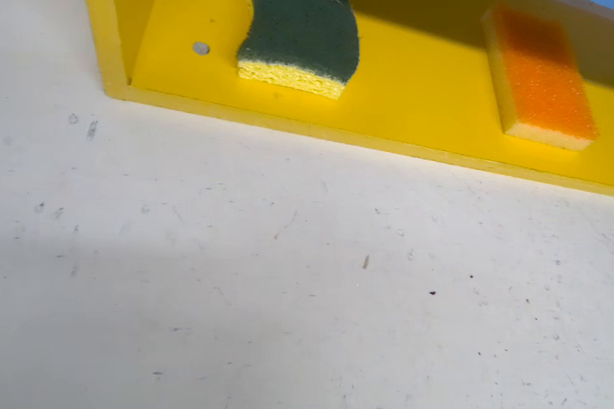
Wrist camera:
**Question:** To touch the wavy dark green sponge near column 302, row 44 and then the orange-topped sponge near column 540, row 87, should the gripper travel to the right or left?
**Answer:** right

**Question:** In the camera image, which way should you move to go from the wavy dark green sponge near column 302, row 44 toward the orange-topped sponge near column 540, row 87, right or left?
**Answer:** right

